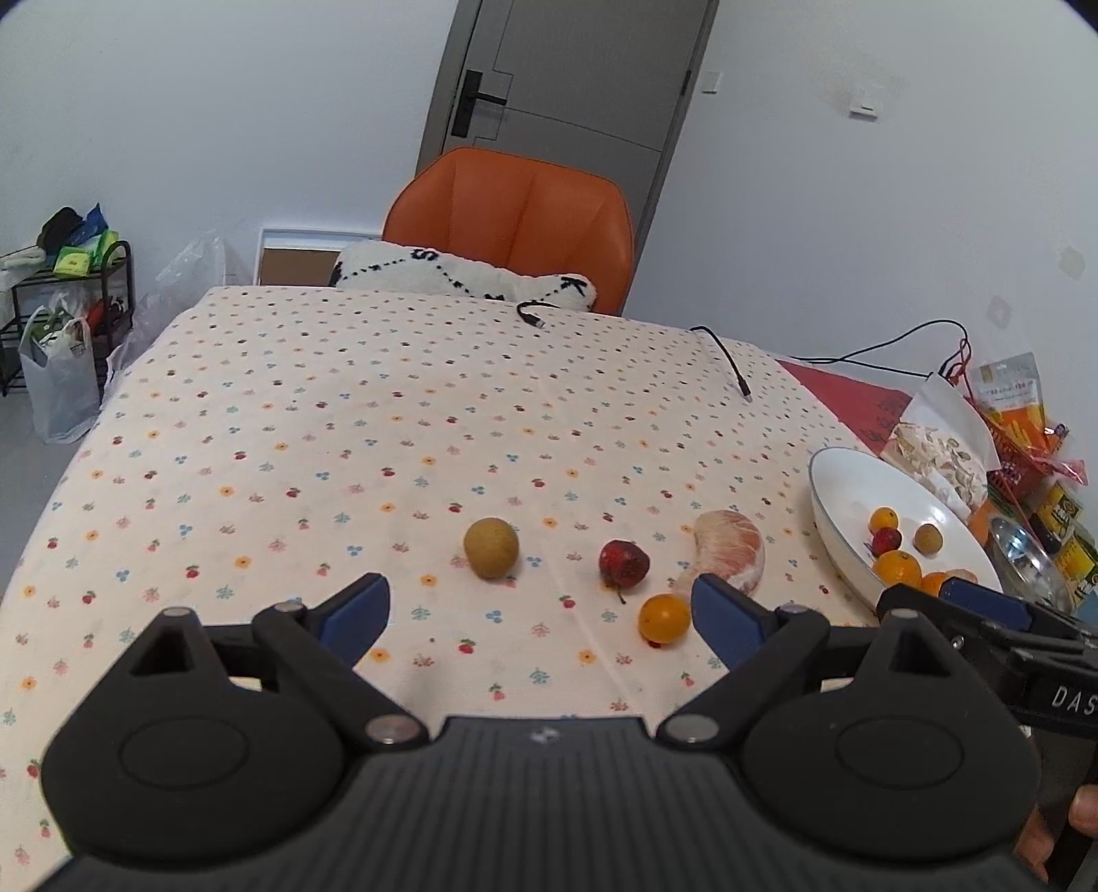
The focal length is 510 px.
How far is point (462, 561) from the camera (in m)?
0.243
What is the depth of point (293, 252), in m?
1.398
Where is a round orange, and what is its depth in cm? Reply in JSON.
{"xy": [665, 615], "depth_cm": 22.2}
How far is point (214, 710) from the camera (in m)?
0.054
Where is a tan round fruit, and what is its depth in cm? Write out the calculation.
Pixel: (489, 540)
Edge pixels: (483, 518), (500, 576)
Span in the image = sqrt((500 - 483)**2 + (576 - 518)**2) = 60 px
Actual span ~ 2.8 cm
Distance from the camera = focal length * actual span / span in the image = 510 * 2.8 / 60 = 23.8 cm
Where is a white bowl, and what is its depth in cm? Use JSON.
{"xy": [851, 484], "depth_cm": 37.6}
